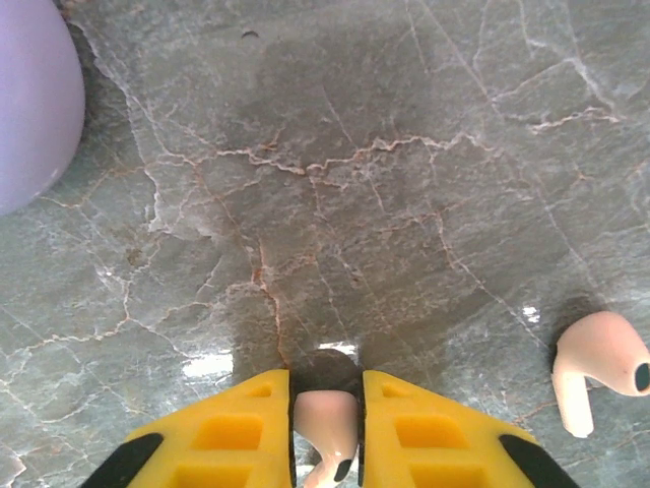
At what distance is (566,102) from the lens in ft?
0.232

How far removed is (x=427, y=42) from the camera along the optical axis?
0.068 m

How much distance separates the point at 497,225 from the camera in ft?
0.259

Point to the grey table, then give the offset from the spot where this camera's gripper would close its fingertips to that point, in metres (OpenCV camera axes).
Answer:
(355, 153), offset (0.005, -0.052, -0.018)

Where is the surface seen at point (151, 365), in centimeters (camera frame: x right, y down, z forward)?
(-4.2, 3.0, 9.3)

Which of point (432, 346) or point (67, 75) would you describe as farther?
point (432, 346)

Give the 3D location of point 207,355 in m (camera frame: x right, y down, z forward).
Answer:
(-0.028, 0.027, 0.092)

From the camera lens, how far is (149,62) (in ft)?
0.233

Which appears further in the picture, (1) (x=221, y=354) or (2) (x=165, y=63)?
(1) (x=221, y=354)

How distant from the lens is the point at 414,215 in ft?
0.258

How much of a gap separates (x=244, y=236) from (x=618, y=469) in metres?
0.109

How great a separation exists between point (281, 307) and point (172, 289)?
0.080 feet

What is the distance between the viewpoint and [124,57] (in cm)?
7.1

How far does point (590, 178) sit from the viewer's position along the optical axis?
7.5 cm

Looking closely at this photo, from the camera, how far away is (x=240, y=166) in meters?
0.077

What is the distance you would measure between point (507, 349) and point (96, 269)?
9.2 centimetres

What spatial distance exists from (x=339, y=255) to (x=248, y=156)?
27 mm
